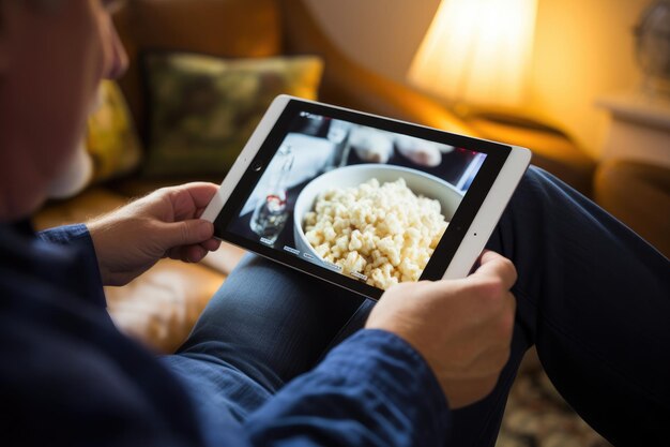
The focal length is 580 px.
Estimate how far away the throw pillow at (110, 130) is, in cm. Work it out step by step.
Opposite edges: (103, 80), (119, 175)
Actual size: about 24.5 cm
Size in pixels = sqrt((119 - 103)^2 + (175 - 80)^2) = 96 px
Distance = focal length * actual size / size in pixels = 580 * 24.5 / 96 = 148.0 cm
